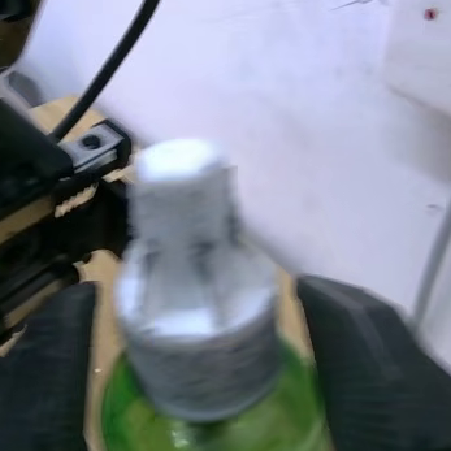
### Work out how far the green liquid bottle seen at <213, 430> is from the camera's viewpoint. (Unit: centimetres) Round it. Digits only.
10

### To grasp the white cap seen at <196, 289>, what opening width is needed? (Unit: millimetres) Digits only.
29

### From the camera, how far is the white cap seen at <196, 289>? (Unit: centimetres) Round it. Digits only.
9

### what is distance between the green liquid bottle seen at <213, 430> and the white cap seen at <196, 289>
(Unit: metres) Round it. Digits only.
0.03

